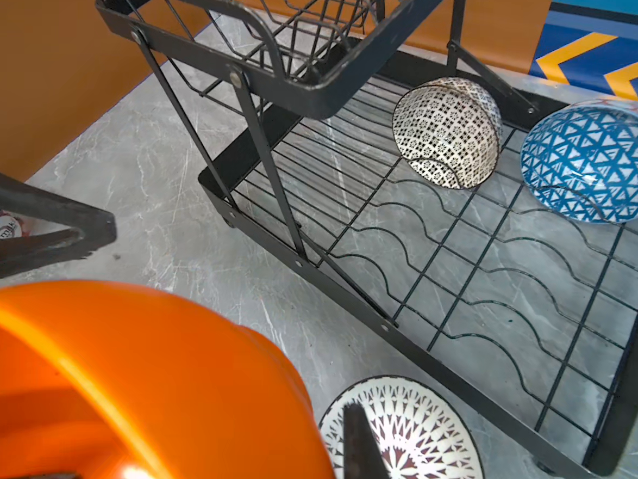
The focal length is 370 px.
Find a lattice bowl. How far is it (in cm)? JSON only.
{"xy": [448, 114], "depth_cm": 36.6}
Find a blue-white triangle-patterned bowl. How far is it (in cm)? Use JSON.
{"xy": [600, 159], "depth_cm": 36.2}
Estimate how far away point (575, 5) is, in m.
0.440
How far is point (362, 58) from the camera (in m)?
0.171
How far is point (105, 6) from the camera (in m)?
0.244
